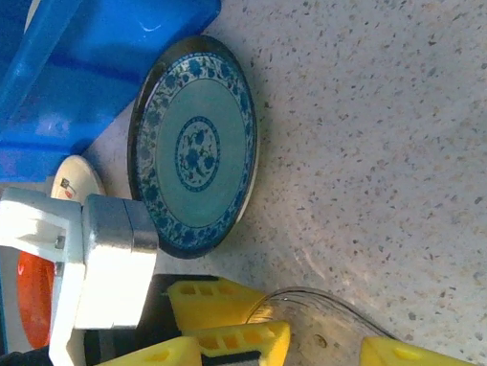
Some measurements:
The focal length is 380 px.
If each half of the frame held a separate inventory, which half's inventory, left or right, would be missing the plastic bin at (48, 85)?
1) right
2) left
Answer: 1
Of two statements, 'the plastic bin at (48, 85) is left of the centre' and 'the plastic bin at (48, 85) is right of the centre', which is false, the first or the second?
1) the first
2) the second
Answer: 2
